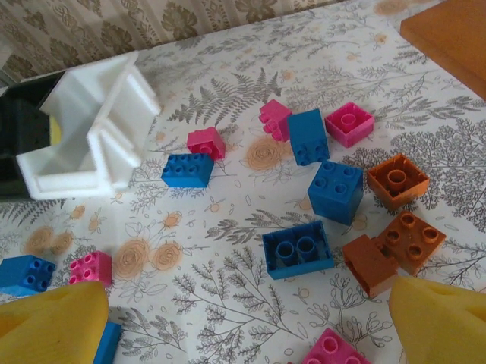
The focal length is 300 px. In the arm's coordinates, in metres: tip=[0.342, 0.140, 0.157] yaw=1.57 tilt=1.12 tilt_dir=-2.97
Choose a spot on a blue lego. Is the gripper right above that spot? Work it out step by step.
Blue lego: pixel (298, 250)
Where the gripper would land: (312, 349)
Offset right in the picture ≈ -0.003 m
Offset up in the picture ≈ 0.071 m
Picture right, in the arm's axes = (cos(yaw), sin(yaw)) = (cos(1.57), sin(1.57)) = (0.001, 1.000)
Picture up, in the arm's axes = (-sin(yaw), cos(yaw)) = (-1.000, 0.001)
Move = offset right × picture right + offset up × picture up = -0.003 × (0.001, 1.000) + 0.071 × (-1.000, 0.001) = (-0.071, -0.003) m
Target = tip + move = (0.342, 0.140) + (-0.071, -0.003) = (0.271, 0.137) m
Distance to move = √((-0.071)² + (-0.003)²) = 0.071 m
Lined up (within 0.02 m)? 0.071 ≥ 0.02, so no
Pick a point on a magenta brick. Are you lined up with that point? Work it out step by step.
Magenta brick: pixel (350, 124)
Where the gripper would land: (312, 349)
Offset right in the picture ≈ 0.063 m
Offset up in the picture ≈ 0.175 m
Picture right, in the arm's axes = (cos(yaw), sin(yaw)) = (cos(1.57), sin(1.57)) = (0.001, 1.000)
Picture up, in the arm's axes = (-sin(yaw), cos(yaw)) = (-1.000, 0.001)
Move = offset right × picture right + offset up × picture up = 0.063 × (0.001, 1.000) + 0.175 × (-1.000, 0.001) = (-0.175, 0.063) m
Target = tip + move = (0.342, 0.140) + (-0.175, 0.063) = (0.167, 0.203) m
Distance to move = √((-0.175)² + 0.063²) = 0.186 m
Lined up (within 0.02 m)? 0.186 ≥ 0.02, so no
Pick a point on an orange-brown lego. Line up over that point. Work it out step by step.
Orange-brown lego: pixel (396, 180)
Where the gripper would land: (312, 349)
Offset right in the picture ≈ 0.084 m
Offset up in the picture ≈ 0.115 m
Picture right, in the arm's axes = (cos(yaw), sin(yaw)) = (cos(1.57), sin(1.57)) = (0.001, 1.000)
Picture up, in the arm's axes = (-sin(yaw), cos(yaw)) = (-1.000, 0.001)
Move = offset right × picture right + offset up × picture up = 0.084 × (0.001, 1.000) + 0.115 × (-1.000, 0.001) = (-0.115, 0.084) m
Target = tip + move = (0.342, 0.140) + (-0.115, 0.084) = (0.227, 0.224) m
Distance to move = √((-0.115)² + 0.084²) = 0.142 m
Lined up already (within 0.02 m)? 0.142 ≥ 0.02, so no
